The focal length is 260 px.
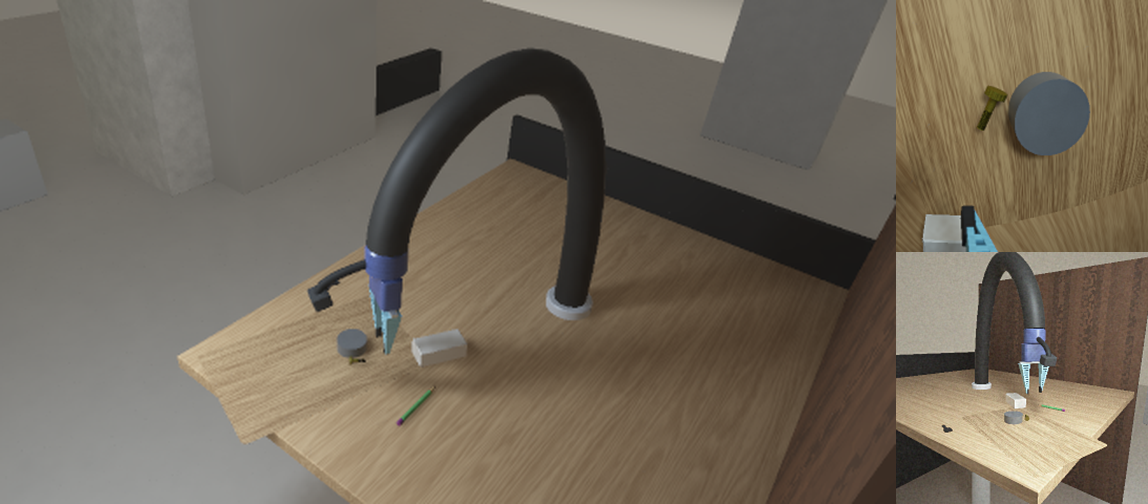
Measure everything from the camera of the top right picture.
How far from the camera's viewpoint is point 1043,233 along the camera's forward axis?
0.242m

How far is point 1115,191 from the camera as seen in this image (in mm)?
242

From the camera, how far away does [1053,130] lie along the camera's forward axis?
0.170 metres

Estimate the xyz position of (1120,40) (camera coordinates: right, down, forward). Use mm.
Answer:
(77, -59, 180)

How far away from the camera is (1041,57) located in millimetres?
170

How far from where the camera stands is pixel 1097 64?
7.19 inches

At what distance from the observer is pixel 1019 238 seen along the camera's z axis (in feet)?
0.779

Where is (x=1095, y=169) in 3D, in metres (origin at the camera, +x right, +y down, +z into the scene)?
(0.065, 0.039, 0.222)

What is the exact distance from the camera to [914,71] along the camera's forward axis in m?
0.152

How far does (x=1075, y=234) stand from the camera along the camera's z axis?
10.05 inches

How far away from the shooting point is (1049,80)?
6.11 inches
